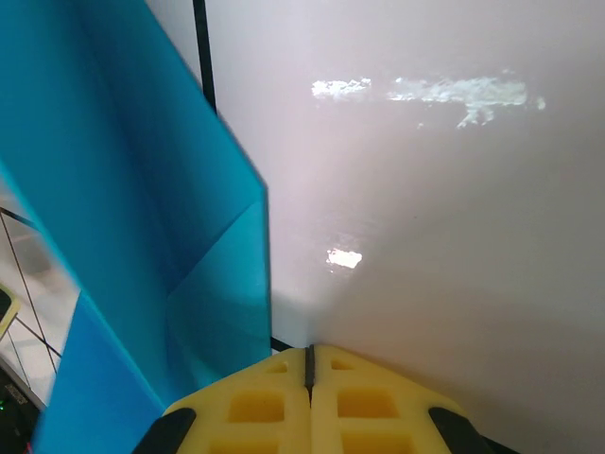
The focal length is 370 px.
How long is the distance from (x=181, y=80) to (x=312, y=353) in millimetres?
71

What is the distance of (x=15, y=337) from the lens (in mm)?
318

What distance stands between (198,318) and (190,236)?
26mm

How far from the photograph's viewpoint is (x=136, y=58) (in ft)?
0.312

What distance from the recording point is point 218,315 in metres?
0.109

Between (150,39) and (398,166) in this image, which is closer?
(398,166)

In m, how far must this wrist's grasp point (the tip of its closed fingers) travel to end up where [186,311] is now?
0.044

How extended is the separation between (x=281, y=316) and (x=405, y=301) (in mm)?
37

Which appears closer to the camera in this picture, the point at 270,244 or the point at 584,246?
the point at 584,246

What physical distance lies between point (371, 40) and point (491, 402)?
0.227 feet

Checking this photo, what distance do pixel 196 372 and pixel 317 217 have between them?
2.84 inches

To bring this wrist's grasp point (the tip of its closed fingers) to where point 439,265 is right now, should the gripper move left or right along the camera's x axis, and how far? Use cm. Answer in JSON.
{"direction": "right", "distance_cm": 2.3}

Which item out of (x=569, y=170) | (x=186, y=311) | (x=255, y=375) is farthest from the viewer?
(x=186, y=311)

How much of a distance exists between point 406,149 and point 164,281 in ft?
0.268

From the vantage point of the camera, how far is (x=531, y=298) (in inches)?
2.36

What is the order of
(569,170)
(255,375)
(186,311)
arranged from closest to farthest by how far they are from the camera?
(569,170) < (255,375) < (186,311)

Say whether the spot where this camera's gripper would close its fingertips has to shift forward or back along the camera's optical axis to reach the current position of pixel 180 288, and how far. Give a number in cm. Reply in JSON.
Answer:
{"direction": "forward", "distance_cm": 2.1}

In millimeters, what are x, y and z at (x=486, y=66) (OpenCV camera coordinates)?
(27, -24, 53)

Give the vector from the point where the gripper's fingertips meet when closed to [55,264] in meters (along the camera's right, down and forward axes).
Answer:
(-0.130, -0.017, 0.099)

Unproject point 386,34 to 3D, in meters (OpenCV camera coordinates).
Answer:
(0.014, -0.032, 0.060)

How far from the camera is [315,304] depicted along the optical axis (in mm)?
90

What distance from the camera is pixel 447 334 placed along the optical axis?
0.071 metres

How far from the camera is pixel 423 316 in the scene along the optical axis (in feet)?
0.239

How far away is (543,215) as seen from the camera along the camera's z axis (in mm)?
55

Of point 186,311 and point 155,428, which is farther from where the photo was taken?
point 186,311

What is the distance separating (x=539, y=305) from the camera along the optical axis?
0.059 metres

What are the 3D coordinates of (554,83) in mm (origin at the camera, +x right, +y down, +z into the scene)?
(34, -20, 49)
